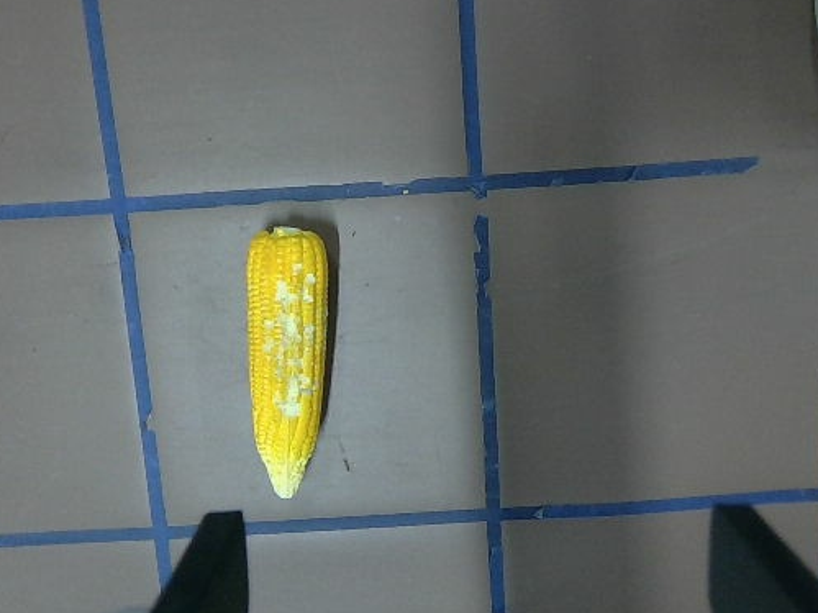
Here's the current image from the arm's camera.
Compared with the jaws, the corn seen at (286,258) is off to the left.
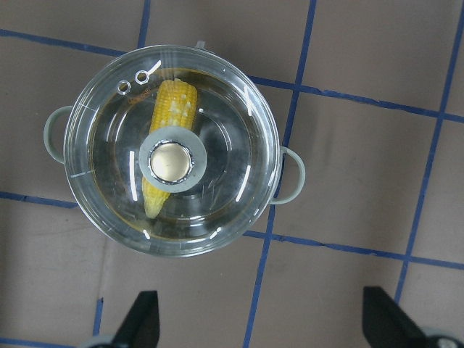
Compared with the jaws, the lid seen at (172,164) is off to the left.
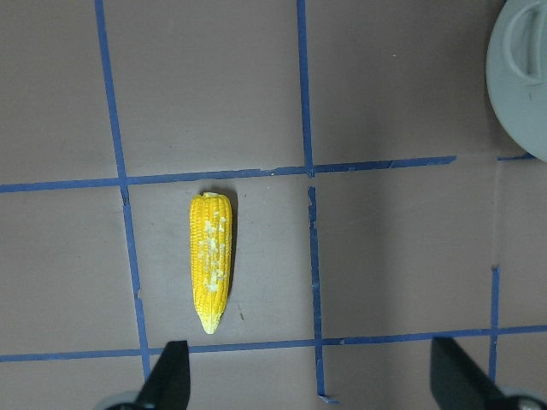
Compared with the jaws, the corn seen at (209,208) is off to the left.
